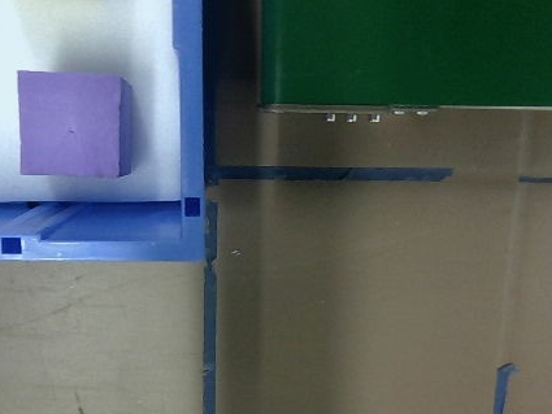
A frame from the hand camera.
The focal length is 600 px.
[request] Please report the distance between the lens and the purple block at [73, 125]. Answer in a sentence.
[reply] The range from the camera to the purple block at [73, 125] is 13.6 in.
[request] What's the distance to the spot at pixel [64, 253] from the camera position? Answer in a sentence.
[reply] The photo places the spot at pixel [64, 253] at a depth of 12.2 in.
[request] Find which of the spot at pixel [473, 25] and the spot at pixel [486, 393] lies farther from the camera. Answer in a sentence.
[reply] Seen from the camera, of the spot at pixel [473, 25] and the spot at pixel [486, 393] the further one is the spot at pixel [486, 393].
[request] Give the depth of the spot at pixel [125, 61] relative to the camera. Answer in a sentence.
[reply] Looking through the camera, the spot at pixel [125, 61] is about 15.9 in away.
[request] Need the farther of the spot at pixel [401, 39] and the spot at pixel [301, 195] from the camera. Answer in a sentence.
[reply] Ranking the spot at pixel [401, 39] and the spot at pixel [301, 195] by depth, the farther comes out as the spot at pixel [301, 195].
